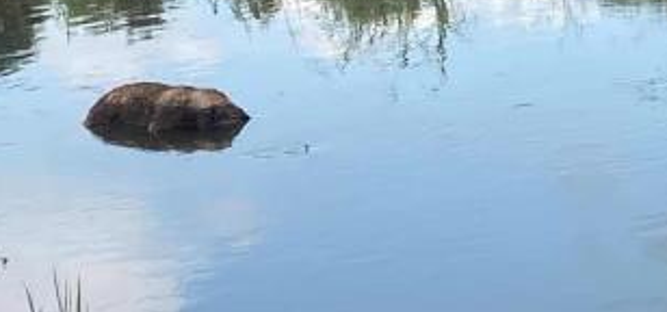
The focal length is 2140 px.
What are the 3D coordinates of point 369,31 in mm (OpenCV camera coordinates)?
(262, -918, 15834)

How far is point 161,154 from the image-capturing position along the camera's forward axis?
11.9m

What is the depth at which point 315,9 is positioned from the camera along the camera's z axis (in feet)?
56.5

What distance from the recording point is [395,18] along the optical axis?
16315mm

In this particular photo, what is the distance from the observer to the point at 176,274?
9.54m

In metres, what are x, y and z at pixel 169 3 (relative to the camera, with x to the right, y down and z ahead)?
(-1.37, -1.29, 18.26)

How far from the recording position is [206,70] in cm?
1468

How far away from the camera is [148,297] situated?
30.3ft

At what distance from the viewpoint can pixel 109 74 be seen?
14833mm

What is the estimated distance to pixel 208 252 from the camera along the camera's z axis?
9.84 meters

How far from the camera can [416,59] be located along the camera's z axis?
1435 centimetres
